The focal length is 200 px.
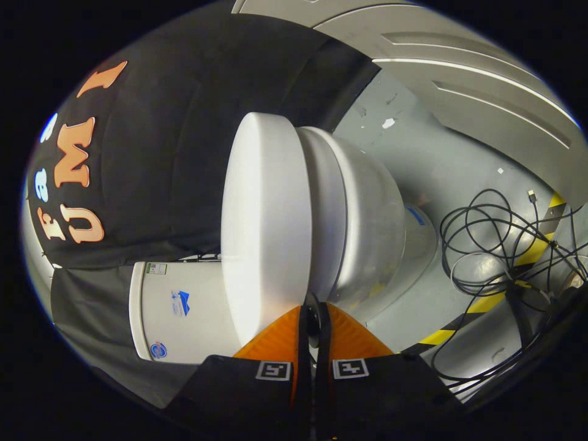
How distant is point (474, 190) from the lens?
1.135 ft

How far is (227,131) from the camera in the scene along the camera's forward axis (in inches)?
30.47

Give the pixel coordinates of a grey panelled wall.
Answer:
(467, 79)

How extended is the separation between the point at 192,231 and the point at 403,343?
1.272 meters

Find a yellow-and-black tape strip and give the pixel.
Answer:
(527, 255)

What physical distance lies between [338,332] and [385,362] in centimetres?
4.0

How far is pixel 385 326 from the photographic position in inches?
19.43

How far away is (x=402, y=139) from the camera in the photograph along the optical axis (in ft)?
1.810

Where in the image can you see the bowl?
(369, 226)

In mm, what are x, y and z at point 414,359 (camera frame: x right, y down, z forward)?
(50, 69, 54)

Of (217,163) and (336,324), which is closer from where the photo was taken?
(336,324)

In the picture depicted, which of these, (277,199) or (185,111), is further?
(185,111)

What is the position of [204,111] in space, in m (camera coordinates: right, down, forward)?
(-0.379, -0.517, 0.651)

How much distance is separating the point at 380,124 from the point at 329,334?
31.30 inches

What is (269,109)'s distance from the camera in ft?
2.477

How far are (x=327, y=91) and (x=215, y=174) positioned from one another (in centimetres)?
71.1

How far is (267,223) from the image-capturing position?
12.4cm

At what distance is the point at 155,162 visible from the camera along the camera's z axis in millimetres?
728

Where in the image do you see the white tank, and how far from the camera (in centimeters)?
[179, 312], 39.8 centimeters

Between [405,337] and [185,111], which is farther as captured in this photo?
[185,111]

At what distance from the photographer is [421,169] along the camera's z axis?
0.494m

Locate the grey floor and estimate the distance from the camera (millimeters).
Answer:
(454, 165), 397 millimeters
